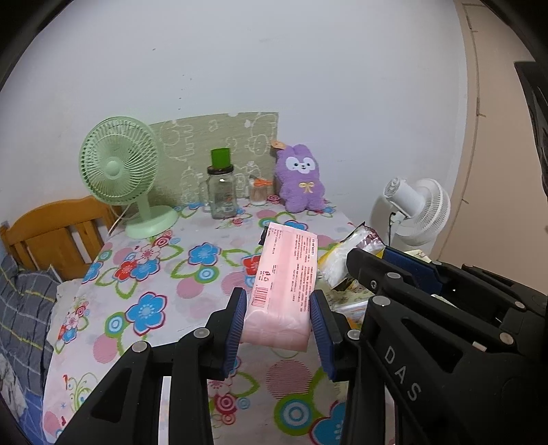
The breadth of the purple plush rabbit is about 0.116 metres.
Of the green lid and the green desk fan, the more remote from the camera is the green lid.
From the green desk fan near (x=119, y=152) to the pink tissue pack near (x=276, y=320) it is 0.448 metres.
The camera's distance to the purple plush rabbit comes out to 0.580 metres.
